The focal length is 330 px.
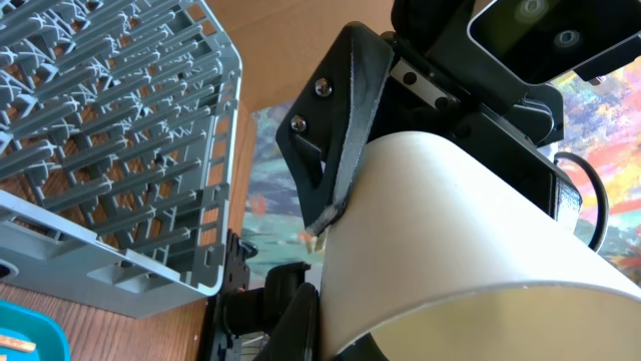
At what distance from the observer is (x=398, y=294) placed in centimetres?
6.2

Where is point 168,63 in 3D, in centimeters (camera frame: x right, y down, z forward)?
(-25.6, -19.7, 54.1)

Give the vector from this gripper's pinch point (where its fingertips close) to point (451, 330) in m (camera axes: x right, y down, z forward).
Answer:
(0.045, 0.017, 0.015)

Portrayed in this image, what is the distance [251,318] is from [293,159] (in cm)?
38.9

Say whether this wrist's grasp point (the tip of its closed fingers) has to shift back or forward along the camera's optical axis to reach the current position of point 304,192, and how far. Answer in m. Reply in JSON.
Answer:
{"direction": "forward", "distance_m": 0.023}

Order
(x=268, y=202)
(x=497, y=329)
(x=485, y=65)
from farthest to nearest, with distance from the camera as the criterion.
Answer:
(x=268, y=202) → (x=485, y=65) → (x=497, y=329)

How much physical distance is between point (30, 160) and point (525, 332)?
34.1 centimetres

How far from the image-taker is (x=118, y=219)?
0.362 meters

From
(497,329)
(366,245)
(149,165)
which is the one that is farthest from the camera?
(149,165)

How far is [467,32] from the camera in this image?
0.430 ft

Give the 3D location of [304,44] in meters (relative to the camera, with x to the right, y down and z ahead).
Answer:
(-0.038, -0.312, 0.742)

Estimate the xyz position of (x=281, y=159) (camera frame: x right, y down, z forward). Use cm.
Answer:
(-12.3, -6.7, 100.8)

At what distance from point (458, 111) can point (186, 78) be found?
55.0 centimetres

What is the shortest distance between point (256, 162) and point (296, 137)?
2.941ft

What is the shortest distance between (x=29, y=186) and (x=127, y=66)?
20.7 centimetres

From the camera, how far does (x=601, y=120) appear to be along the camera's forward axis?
0.987 m

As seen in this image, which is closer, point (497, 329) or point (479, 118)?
point (497, 329)

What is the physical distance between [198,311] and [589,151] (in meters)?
1.256

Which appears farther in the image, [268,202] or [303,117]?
[268,202]

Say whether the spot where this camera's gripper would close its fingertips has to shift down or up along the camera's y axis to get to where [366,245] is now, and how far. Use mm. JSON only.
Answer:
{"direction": "up", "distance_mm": 18}

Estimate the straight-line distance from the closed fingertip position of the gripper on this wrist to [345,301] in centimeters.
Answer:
2.7

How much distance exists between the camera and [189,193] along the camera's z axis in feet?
1.431

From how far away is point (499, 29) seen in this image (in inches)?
5.07

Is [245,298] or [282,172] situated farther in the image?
[282,172]

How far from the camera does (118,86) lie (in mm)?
400

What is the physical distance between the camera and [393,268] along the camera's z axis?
6.9cm

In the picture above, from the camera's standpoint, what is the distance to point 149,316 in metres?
0.380
